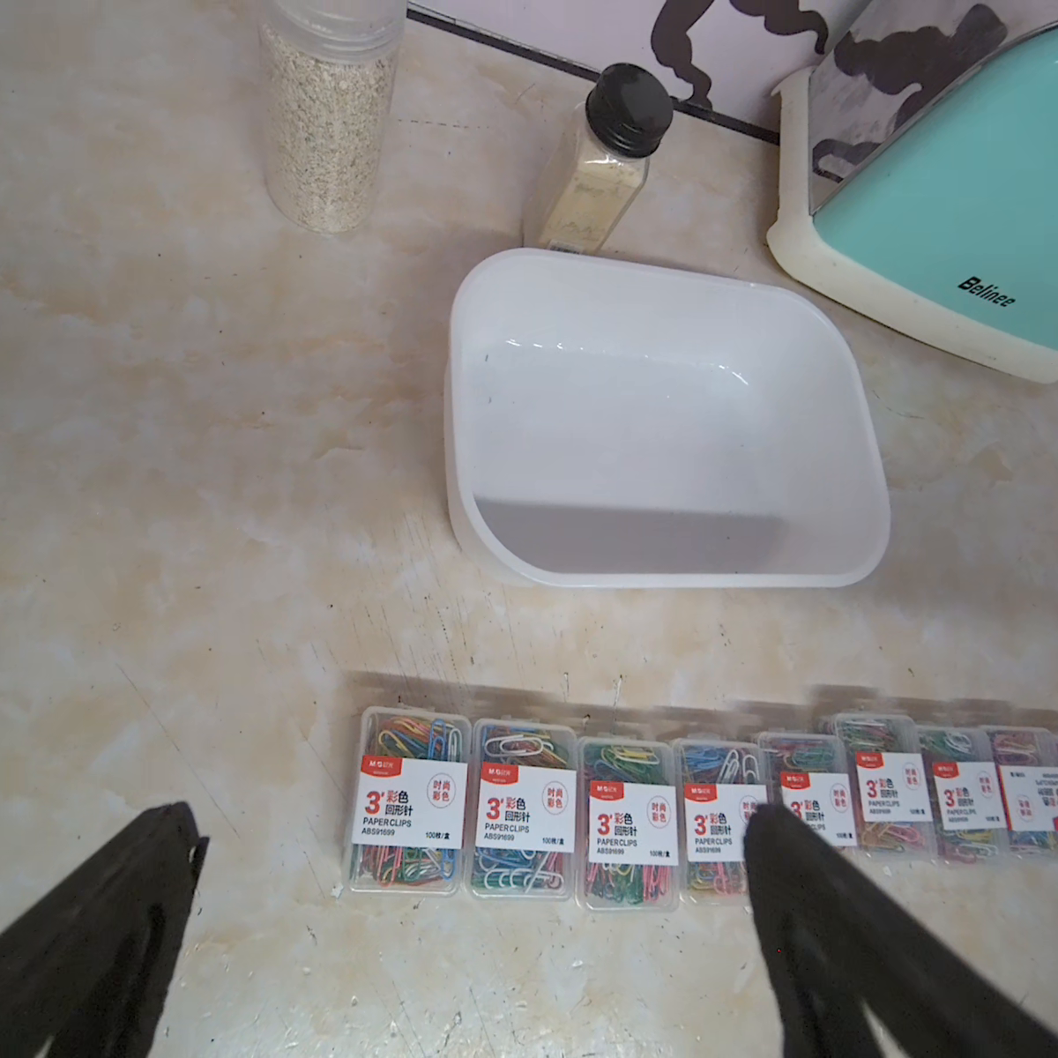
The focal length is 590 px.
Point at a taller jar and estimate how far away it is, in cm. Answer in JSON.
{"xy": [331, 41], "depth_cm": 24.5}
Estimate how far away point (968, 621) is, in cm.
38.8
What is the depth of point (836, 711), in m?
0.347
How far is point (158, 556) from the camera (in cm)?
27.7
